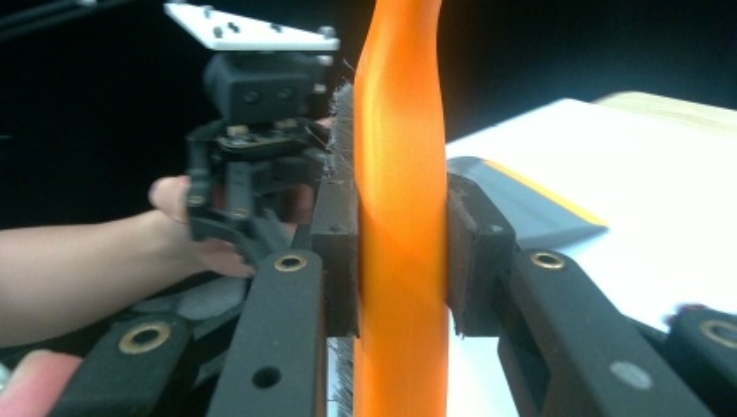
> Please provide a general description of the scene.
A black gripper holds an orange brush with grey bristles upright in the foreground. At the left, a person's hand is holding another black gripper topped with a white plate. A grey object with an orange edge rests on a white surface at the right, and the background is dark.
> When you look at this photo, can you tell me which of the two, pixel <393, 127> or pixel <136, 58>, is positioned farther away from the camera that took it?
Pixel <136, 58>.
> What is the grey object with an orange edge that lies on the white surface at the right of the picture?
It appears to be a dustpan.
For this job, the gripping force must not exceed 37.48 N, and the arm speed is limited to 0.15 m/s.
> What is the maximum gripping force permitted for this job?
37.48 N
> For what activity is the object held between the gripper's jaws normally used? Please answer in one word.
Sweeping
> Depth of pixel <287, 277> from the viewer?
2.7 inches.
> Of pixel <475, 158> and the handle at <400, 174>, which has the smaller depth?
The handle at <400, 174>.
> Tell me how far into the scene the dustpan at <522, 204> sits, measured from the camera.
14.6 inches.
